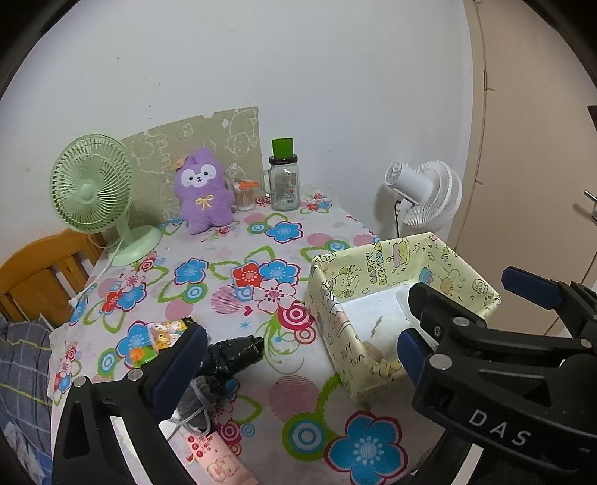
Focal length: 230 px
the spot at pixel (418, 98) depth (from camera) ... 26.0 inches
additional distance the spot at pixel (131, 180) beyond the crumpled black bag @ (230, 359) ... 4.6 inches
line length the crumpled black bag @ (230, 359) to the spot at pixel (312, 131) ... 26.0 inches
